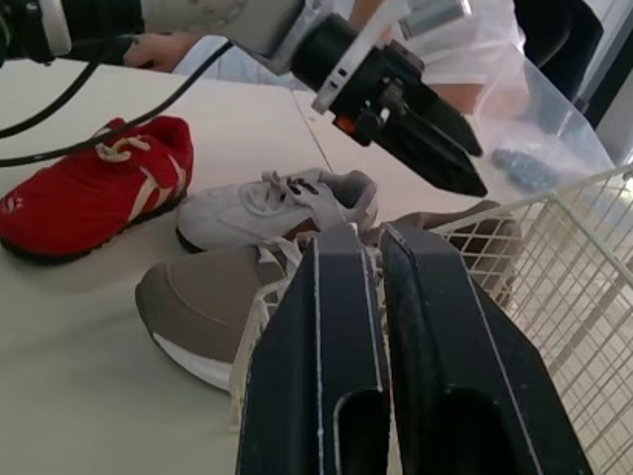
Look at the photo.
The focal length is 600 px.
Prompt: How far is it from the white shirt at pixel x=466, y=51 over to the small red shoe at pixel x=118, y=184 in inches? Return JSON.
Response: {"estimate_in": 24.3}

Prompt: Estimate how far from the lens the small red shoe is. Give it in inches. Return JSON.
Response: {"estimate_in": 16.5}

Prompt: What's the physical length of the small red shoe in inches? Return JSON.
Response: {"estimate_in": 6.0}

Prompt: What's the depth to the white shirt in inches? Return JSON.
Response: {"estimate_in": 34.4}

